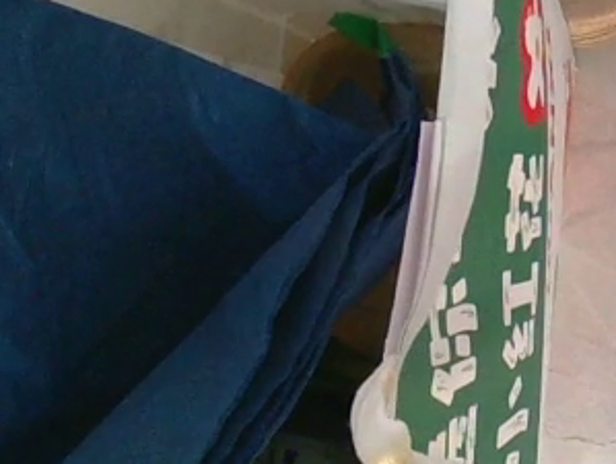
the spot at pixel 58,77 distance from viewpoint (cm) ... 18
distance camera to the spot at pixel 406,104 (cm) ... 24
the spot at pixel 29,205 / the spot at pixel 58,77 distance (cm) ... 3
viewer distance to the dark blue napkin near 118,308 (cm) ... 20
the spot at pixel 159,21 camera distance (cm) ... 22
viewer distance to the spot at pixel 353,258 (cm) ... 19
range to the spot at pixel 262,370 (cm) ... 16
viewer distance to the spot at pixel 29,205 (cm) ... 18
